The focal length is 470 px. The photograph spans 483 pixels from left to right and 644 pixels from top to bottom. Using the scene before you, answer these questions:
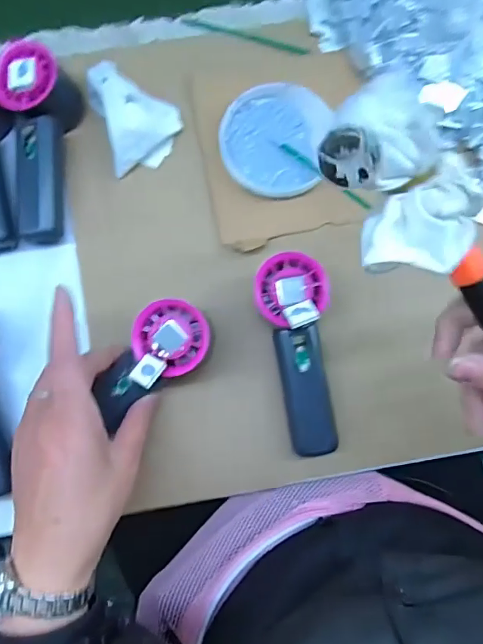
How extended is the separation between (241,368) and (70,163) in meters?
0.240

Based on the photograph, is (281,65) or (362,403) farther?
(281,65)

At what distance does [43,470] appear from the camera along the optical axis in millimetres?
284

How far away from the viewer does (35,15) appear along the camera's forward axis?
0.653 metres

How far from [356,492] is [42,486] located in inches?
10.49

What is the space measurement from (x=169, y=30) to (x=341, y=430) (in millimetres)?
404

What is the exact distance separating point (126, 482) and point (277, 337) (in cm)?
15.3

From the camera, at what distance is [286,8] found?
1.480 ft

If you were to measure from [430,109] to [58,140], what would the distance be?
32.7 centimetres

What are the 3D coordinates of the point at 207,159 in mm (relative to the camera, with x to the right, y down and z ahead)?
(-31, -145, 417)

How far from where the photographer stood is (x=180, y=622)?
15.00 inches

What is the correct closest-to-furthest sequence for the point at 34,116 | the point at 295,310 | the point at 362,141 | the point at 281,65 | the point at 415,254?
the point at 362,141 → the point at 415,254 → the point at 295,310 → the point at 34,116 → the point at 281,65

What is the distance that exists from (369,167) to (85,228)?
30.3cm

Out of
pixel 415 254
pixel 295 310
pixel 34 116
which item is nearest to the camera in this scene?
pixel 415 254

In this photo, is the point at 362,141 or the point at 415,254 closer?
the point at 362,141

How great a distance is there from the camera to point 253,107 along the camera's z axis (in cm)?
41.9

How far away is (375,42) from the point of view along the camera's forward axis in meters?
0.418

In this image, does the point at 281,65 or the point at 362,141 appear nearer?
the point at 362,141

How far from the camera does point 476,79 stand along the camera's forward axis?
1.319 feet

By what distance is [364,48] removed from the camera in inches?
16.50

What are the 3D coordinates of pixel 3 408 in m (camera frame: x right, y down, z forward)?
(-0.193, 0.070, 0.379)

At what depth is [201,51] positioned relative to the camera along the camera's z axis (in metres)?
0.440

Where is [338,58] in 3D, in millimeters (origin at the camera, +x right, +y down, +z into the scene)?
(91, -246, 436)
